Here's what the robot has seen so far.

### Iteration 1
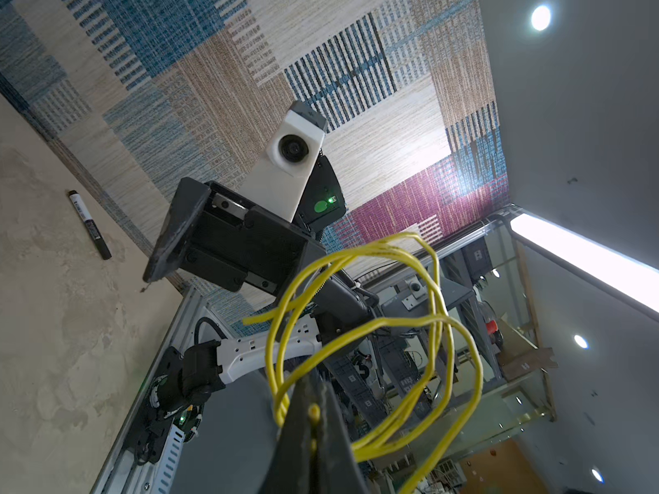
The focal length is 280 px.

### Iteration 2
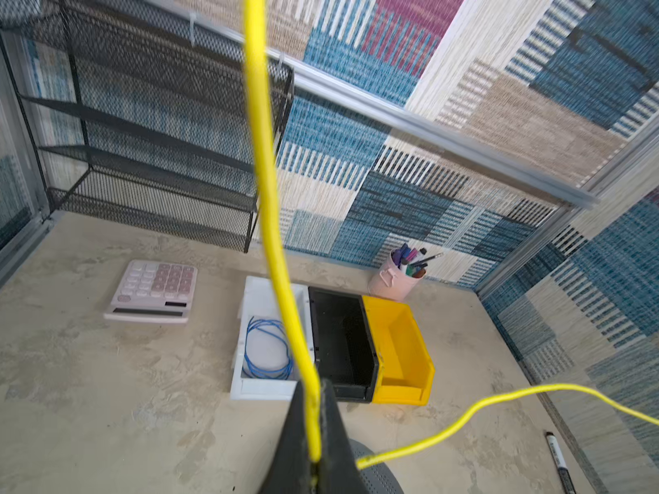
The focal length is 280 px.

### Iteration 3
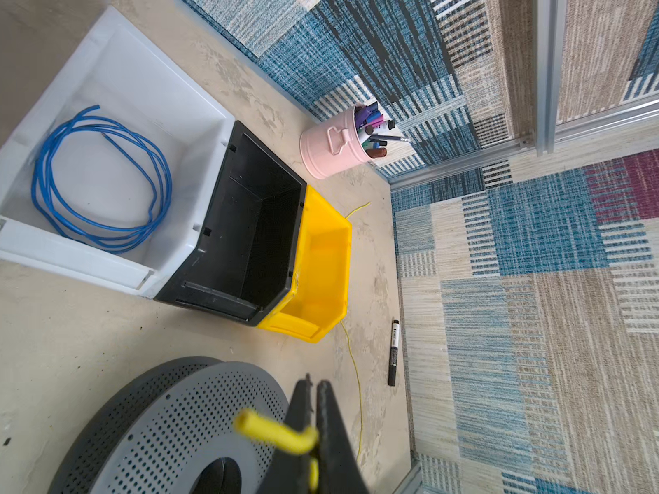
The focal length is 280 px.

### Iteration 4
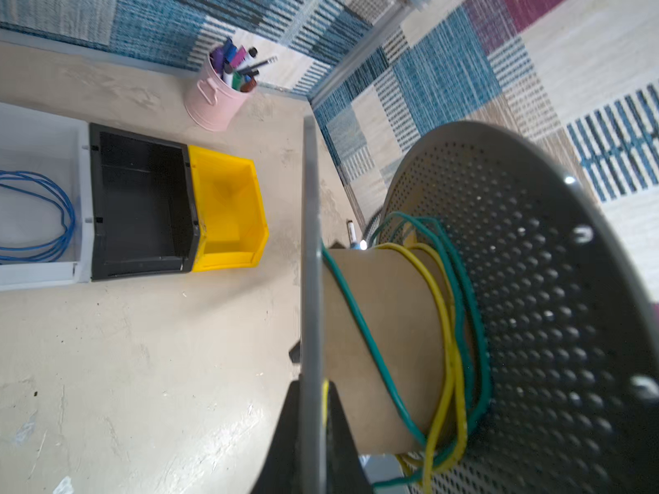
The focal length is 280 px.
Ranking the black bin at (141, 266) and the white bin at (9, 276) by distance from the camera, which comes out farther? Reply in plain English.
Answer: The black bin, I'd say.
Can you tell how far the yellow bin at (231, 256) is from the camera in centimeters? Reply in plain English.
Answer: Maybe 46.0 cm.
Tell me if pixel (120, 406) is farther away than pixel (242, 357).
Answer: nope
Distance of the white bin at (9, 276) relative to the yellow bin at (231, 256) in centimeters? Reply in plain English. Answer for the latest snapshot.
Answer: About 25.2 cm, straight-line.
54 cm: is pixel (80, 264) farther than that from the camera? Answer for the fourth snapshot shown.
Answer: nope
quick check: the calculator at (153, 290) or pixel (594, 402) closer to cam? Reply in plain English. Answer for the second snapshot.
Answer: The calculator at (153, 290) is the nearer one.
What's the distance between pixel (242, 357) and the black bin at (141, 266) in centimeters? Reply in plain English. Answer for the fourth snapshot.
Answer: approx 21.1 cm
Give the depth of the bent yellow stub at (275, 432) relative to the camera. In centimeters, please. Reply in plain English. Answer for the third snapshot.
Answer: 6.3 cm.
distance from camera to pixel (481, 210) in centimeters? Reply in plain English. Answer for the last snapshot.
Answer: Pixel (481, 210) sits about 10.5 cm away.
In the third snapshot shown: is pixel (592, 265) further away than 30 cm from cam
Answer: yep
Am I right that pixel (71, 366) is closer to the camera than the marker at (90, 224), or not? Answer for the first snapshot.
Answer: yep
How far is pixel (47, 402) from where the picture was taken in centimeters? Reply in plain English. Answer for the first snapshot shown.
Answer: Somewhere near 36.7 cm.
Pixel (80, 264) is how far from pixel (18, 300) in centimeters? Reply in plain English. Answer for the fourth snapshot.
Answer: Roughly 7.4 cm in a straight line.
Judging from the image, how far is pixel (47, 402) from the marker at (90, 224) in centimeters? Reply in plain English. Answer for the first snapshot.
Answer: Just about 31.6 cm.
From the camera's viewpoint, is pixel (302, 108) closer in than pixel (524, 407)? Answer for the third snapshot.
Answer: yep
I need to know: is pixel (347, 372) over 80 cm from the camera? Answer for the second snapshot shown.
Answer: nope
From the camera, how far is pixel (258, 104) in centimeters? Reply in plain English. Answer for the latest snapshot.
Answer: Pixel (258, 104) sits about 68.3 cm away.
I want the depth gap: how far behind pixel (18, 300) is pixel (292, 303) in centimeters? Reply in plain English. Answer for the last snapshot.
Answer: I'd say 28.2 cm.
